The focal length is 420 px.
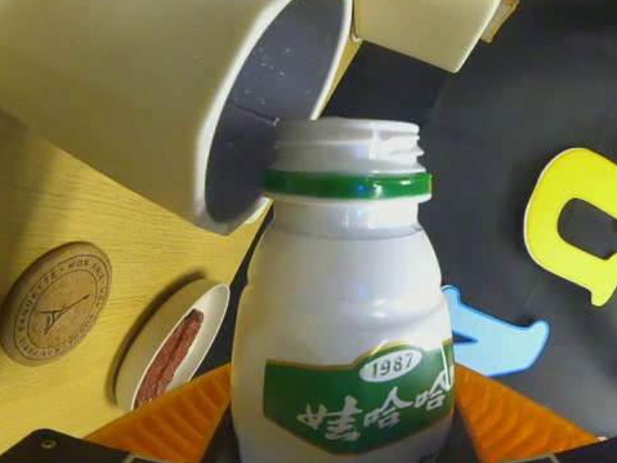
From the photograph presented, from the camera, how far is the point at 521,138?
0.774m

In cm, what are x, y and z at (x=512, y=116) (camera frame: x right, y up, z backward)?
(42.1, 26.9, -77.4)

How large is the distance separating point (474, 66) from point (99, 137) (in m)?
0.870

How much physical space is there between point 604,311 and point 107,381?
956 mm

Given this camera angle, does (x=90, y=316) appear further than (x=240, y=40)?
Yes

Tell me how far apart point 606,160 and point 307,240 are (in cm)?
96.9

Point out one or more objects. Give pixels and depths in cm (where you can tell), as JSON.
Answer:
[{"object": "bottle", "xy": [344, 334], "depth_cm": 8.4}, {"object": "cup", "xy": [143, 59], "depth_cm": 8.1}, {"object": "small white dish", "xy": [169, 346]}, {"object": "coaster", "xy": [54, 305], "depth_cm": 23.4}]

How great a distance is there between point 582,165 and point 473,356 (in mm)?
527

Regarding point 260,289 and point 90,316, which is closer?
point 260,289

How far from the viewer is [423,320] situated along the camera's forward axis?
8.9 cm

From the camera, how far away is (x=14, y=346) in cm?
20.5

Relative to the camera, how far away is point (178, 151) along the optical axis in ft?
0.281

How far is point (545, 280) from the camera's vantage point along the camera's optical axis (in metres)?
0.777

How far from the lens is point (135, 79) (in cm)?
8.3

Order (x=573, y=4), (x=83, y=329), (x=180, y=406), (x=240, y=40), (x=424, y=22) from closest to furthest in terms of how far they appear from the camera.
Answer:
1. (x=240, y=40)
2. (x=180, y=406)
3. (x=83, y=329)
4. (x=424, y=22)
5. (x=573, y=4)

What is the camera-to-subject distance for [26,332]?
214mm

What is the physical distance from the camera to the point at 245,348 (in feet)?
0.311

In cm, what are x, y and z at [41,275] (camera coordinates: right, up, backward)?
(-15.6, -3.2, -21.1)
